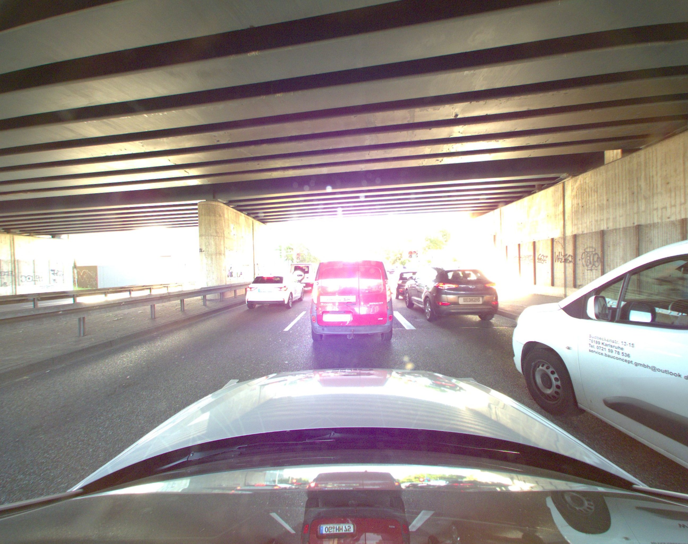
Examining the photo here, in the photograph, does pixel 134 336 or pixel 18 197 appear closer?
pixel 134 336

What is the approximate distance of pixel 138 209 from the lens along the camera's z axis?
14.9 metres

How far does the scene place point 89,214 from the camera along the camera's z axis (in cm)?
1566

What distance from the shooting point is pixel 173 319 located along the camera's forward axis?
752 centimetres

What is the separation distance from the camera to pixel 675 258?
179 centimetres

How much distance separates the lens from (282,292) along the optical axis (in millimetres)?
9944

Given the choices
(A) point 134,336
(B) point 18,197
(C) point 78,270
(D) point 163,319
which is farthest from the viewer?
(C) point 78,270

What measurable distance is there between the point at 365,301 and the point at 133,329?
561 centimetres

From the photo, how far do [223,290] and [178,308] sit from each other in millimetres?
1833

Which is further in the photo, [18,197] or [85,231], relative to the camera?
[85,231]

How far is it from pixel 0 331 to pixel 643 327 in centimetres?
783

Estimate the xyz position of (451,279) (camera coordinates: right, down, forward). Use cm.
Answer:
(281, 24, 701)

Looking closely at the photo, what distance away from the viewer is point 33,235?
2193 centimetres

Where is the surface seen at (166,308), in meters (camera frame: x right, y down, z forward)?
(-6.87, 1.42, 9.70)

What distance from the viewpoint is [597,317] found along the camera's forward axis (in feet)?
7.32

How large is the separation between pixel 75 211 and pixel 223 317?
13.7m

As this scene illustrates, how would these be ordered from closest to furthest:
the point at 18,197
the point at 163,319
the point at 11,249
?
the point at 163,319, the point at 18,197, the point at 11,249

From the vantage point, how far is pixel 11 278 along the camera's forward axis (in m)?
19.6

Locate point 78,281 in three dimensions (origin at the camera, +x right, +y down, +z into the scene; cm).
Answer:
(-2858, 117, 2725)

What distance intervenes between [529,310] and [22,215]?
25336mm

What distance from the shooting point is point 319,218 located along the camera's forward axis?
19529 mm

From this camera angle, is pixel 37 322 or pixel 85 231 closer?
pixel 37 322

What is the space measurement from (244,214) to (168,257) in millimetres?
62725
